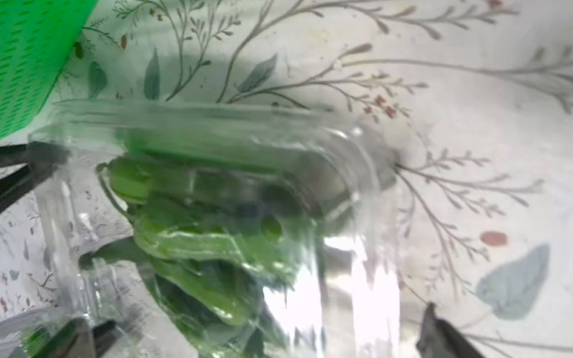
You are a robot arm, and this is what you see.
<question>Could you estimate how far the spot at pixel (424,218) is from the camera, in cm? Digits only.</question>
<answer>16.9</answer>
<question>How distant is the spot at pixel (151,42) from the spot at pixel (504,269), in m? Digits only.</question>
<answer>0.198</answer>
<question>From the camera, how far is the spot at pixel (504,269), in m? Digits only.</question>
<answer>0.159</answer>
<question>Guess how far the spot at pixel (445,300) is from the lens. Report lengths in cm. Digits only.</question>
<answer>17.6</answer>
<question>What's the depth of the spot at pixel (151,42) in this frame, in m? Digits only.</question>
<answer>0.224</answer>
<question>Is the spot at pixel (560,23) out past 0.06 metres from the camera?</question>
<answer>yes</answer>
